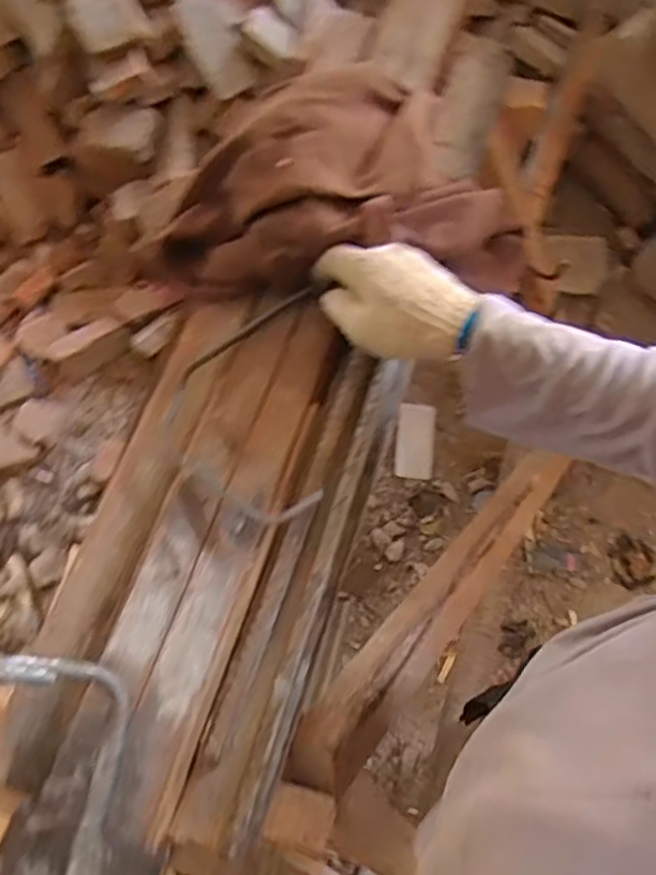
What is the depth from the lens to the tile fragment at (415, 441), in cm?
149.0
